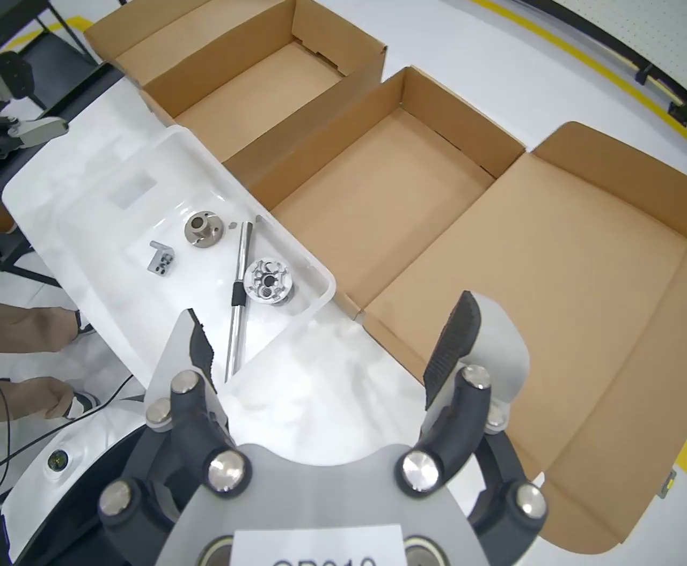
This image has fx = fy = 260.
**Width across the flanged hub, please. Answer in centimetres.**
5.5

**Judging by the image, how wide do you think the round slotted disc is? Answer in centimetres.**
6.6

**How much is the distance from the small drilled bracket near (160, 262) to the white counter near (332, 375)? Answer in centimetres.**
28.2

**How far would I have to move to get from the flanged hub near (202, 228) to the round slotted disc near (267, 281) in a straight line? Answer in centimetres.**
12.1

